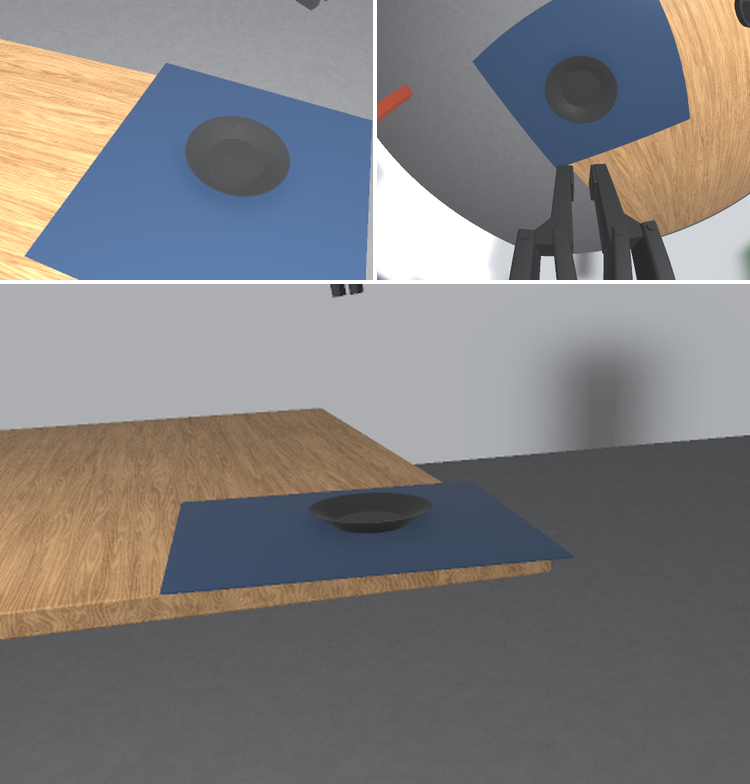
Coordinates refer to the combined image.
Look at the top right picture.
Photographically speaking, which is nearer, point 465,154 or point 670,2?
point 670,2

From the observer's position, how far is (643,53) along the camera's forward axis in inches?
10.97

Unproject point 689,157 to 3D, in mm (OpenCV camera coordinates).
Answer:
(423, 58, 433)

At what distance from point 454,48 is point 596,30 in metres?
1.41

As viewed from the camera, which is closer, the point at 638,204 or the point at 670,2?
the point at 670,2

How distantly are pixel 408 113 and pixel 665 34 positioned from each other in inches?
106.79

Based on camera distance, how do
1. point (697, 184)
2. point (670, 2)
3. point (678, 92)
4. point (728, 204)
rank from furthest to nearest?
1. point (728, 204)
2. point (697, 184)
3. point (678, 92)
4. point (670, 2)

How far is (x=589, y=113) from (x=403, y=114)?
2698mm

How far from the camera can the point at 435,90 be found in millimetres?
1305

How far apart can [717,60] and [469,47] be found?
153.2 cm

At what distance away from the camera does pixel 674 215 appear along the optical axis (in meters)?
0.69

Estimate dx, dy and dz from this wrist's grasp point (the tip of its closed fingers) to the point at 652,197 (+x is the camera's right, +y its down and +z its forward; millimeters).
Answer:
(359, 215, 474)

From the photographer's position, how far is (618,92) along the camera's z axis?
0.34 meters

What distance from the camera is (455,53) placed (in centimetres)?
107.1

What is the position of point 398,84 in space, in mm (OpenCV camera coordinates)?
(-2167, -722, 1260)

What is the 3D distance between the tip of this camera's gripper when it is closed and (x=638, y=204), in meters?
0.65

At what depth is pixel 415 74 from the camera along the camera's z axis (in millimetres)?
1188

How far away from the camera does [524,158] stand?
1.75 meters

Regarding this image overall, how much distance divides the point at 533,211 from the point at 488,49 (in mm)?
2675

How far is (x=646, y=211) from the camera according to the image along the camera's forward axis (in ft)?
2.15

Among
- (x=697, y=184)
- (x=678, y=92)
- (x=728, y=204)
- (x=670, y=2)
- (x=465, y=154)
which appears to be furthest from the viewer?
(x=465, y=154)

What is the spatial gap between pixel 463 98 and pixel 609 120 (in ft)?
4.92

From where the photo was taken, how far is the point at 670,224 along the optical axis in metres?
0.76

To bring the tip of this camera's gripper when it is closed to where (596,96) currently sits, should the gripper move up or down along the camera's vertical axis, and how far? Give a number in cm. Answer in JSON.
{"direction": "up", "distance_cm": 12.0}

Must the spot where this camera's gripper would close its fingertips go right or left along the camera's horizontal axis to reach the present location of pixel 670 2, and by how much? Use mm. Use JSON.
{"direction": "right", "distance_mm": 207}

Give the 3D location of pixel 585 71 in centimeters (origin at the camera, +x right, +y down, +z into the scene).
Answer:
(4.6, -14.4, 31.8)
